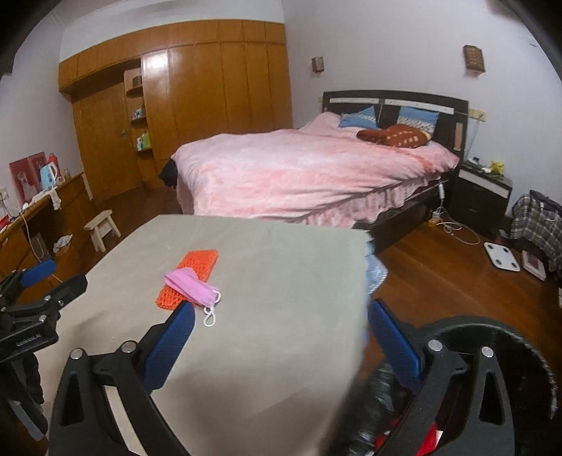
Input: Distance of the point at (143, 202) from the lens? Use meters. No need to be exact.
Output: 2.32 m
Input: how far away is the point at (389, 324) from the camera in this shot
Use meters. No need to be exact.
Output: 0.08 m
Input: So how far away from us is the point at (418, 189) in this picture? Use meters. No need to be exact.
Output: 1.14 m
Input: Could you estimate how far the point at (154, 148) is from the camera? Use meters. No need to be exact.
Output: 2.43 m
Input: From the camera's viewpoint, is the point at (170, 94) closer in than the point at (353, 146)?
Output: no
Input: Length of the straight line joining the point at (353, 146) and the point at (120, 310)? Use meters. No need to be exact.
Output: 1.35 m
